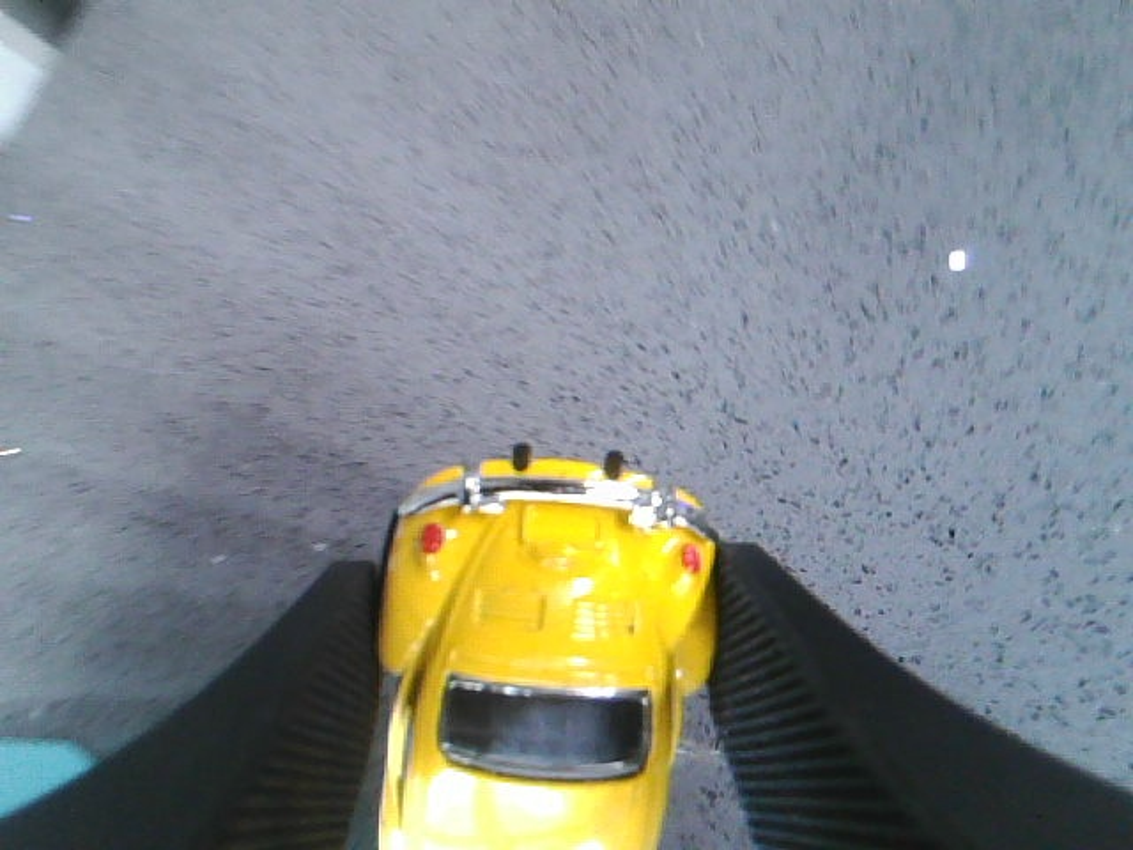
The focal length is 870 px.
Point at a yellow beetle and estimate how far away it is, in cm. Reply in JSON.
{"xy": [549, 624], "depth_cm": 10.1}
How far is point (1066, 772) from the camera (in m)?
0.07
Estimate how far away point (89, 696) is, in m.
0.34
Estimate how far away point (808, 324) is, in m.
0.30
